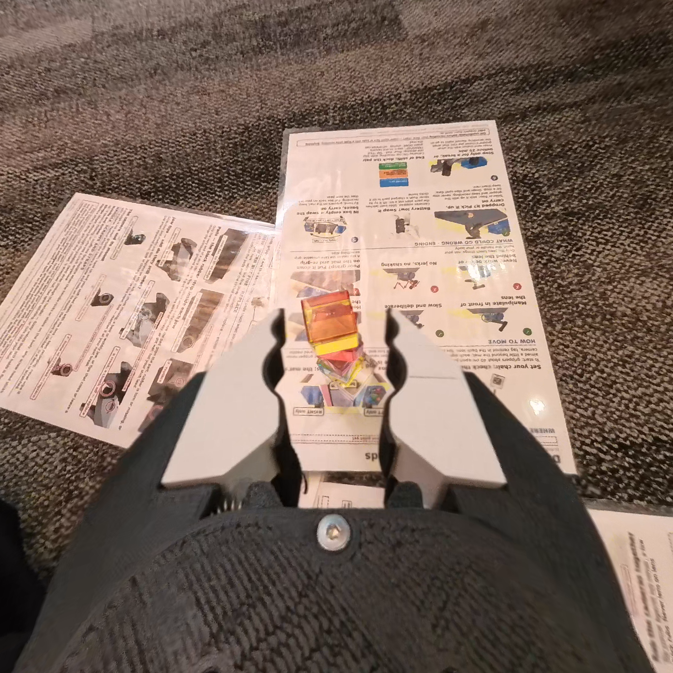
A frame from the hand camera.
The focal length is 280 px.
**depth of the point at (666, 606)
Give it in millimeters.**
216 millimeters

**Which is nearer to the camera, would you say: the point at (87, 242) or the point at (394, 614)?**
the point at (394, 614)

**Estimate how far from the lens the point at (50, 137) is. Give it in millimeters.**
435 millimeters

